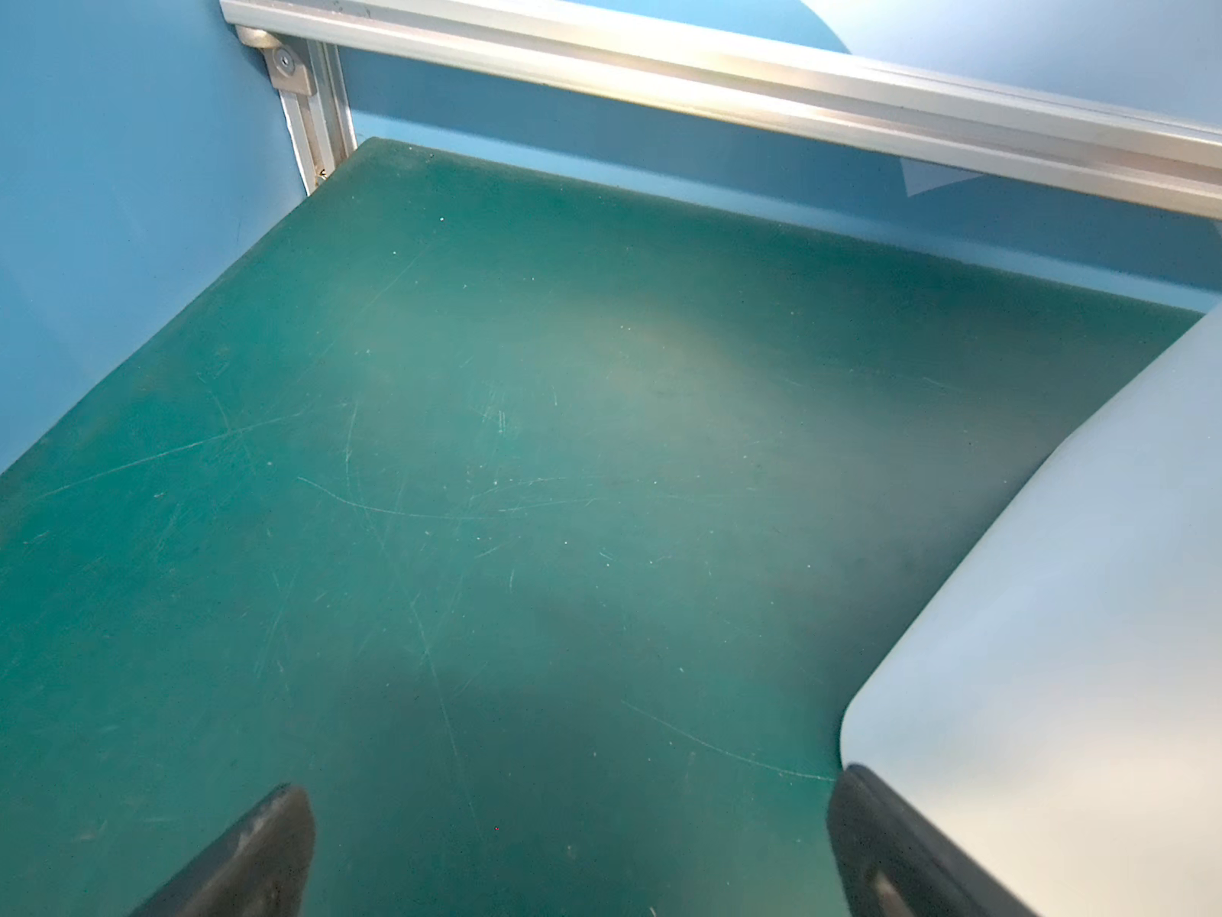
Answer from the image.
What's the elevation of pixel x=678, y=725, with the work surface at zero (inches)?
0.0

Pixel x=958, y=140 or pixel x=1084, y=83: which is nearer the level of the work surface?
pixel x=958, y=140

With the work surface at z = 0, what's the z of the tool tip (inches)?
2.3

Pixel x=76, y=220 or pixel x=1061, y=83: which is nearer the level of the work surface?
pixel x=76, y=220

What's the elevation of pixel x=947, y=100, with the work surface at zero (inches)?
3.2

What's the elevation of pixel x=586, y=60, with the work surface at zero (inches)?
2.7

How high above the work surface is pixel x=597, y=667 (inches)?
0.0

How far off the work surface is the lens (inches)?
6.5

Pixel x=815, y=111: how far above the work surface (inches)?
2.7

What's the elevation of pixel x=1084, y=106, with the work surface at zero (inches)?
3.2

